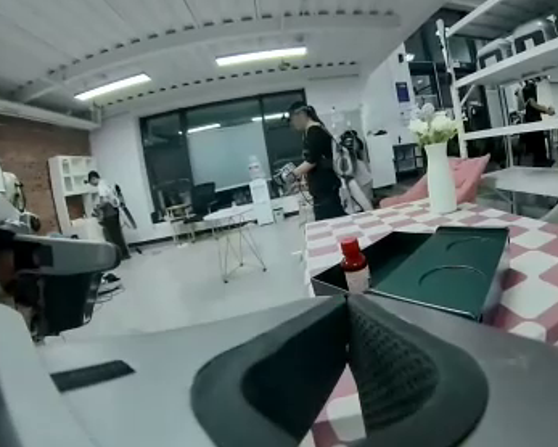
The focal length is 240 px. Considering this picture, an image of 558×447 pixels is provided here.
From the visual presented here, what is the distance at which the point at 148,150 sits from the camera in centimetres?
499.0

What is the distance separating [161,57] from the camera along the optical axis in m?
3.101

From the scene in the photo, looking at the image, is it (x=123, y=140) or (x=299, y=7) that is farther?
(x=123, y=140)

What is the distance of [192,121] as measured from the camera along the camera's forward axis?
4.857m

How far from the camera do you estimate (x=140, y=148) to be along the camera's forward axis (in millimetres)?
4916

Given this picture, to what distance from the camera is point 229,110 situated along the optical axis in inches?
187.91

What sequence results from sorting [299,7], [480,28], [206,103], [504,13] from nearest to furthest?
[504,13] → [480,28] → [299,7] → [206,103]

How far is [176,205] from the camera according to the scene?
202.22 inches

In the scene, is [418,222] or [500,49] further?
[500,49]

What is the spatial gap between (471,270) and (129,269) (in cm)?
435.2

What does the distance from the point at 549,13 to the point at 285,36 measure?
3.250 meters

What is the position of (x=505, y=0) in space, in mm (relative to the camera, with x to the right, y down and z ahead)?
(1299, -1338, 653)

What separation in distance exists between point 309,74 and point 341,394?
5.186 m

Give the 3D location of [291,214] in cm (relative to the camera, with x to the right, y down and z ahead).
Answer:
(24.7, -17.0, 488.1)

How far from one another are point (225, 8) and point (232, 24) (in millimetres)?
285

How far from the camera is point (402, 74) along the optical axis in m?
4.193

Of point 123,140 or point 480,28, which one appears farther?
point 123,140

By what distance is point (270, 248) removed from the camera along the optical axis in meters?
3.380

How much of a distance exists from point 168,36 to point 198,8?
2.048 ft

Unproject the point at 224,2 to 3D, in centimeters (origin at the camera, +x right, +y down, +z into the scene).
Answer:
(-75.7, -231.0, 205.1)

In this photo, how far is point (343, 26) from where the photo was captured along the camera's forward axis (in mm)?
2416

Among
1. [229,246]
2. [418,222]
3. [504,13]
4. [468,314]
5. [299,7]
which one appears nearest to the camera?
[468,314]

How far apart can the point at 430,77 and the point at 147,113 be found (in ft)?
21.169
